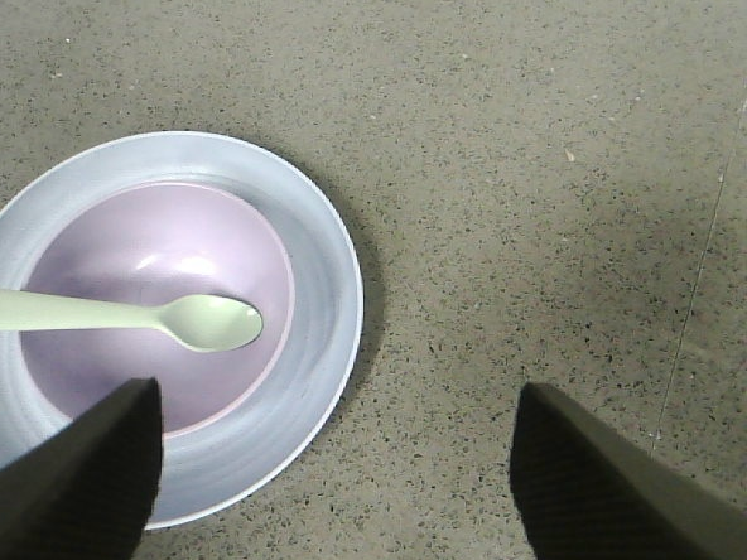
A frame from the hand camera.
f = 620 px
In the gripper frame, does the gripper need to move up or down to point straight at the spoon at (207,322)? The gripper should go down.
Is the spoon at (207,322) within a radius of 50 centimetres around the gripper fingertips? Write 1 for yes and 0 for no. 1
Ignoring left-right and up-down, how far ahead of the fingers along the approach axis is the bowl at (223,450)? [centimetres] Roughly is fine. 16 centimetres from the fingertips.
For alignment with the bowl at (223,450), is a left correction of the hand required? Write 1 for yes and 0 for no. 1
